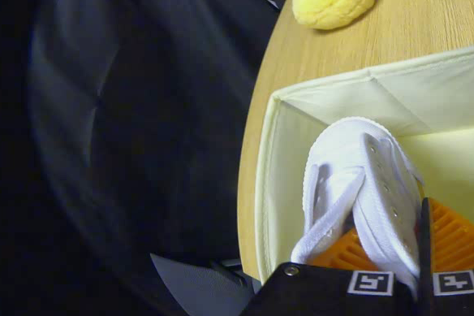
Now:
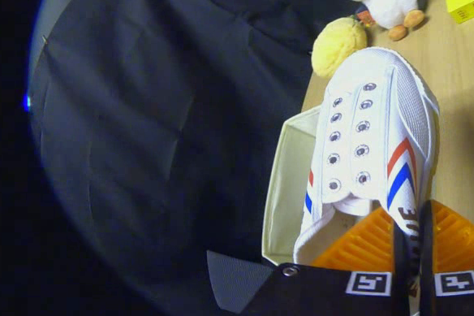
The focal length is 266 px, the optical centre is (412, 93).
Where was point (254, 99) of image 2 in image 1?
[191, 56]
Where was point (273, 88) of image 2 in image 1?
[217, 43]
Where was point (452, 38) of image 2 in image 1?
out of view
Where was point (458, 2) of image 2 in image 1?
out of view
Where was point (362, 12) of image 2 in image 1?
out of view
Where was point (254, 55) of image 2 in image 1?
out of view
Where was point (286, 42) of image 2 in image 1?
out of view
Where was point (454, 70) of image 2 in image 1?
out of view
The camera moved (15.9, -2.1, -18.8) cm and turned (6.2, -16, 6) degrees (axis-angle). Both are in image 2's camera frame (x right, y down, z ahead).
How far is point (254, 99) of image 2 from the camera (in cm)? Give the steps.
Match in image 1: (191, 56)
Lens distortion: too large to triangulate
Depth by eye ≈ 98.2 cm
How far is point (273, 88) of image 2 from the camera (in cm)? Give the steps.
Match in image 1: (217, 43)
Lens distortion: too large to triangulate
Depth by eye ≈ 101.1 cm
